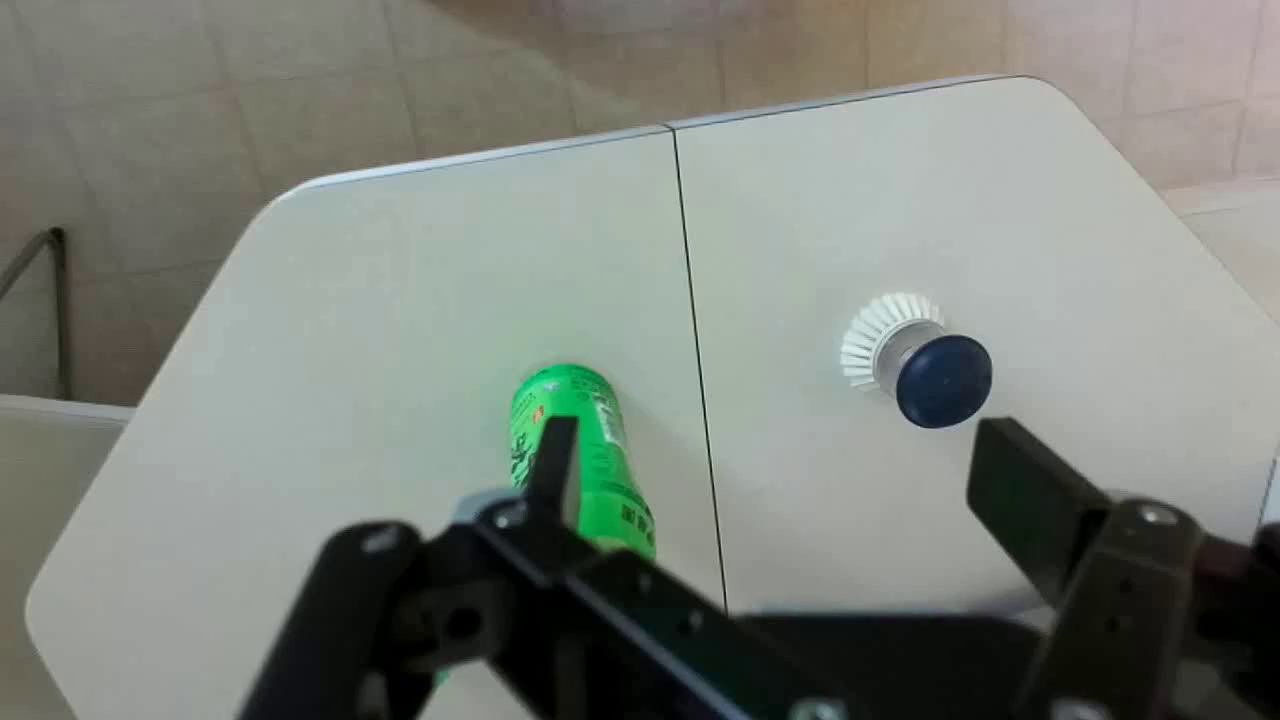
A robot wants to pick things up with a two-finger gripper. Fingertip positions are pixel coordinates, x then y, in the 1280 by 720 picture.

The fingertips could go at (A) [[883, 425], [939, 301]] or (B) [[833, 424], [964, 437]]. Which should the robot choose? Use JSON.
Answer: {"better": "A", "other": "slips"}

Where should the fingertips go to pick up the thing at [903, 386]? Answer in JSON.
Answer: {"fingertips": [[879, 417], [969, 314]]}

